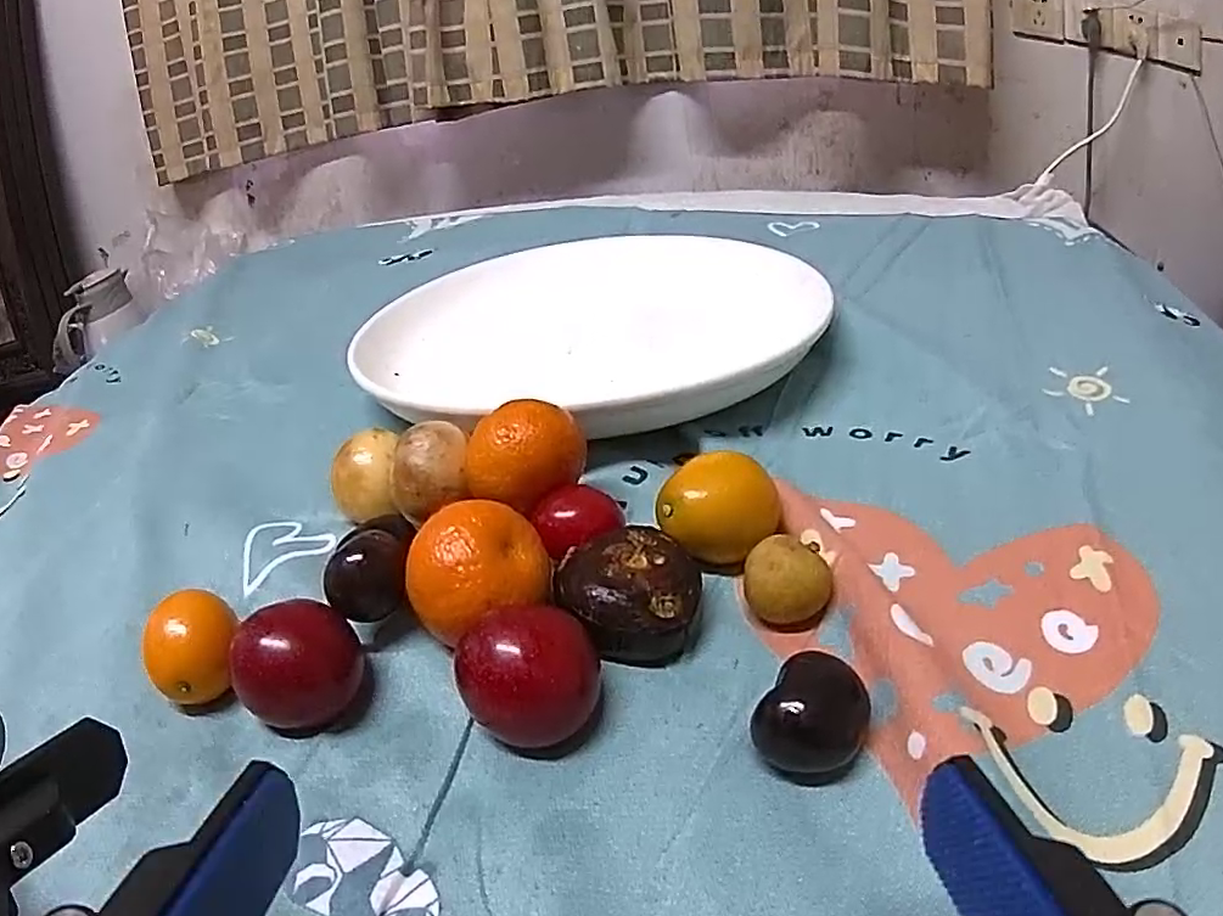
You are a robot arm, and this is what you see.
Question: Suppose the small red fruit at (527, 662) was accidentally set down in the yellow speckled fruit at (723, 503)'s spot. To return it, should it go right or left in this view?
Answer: Left.

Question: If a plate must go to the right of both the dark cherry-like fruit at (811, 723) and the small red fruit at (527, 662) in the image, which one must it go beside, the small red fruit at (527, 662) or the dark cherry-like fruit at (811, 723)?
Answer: The dark cherry-like fruit.

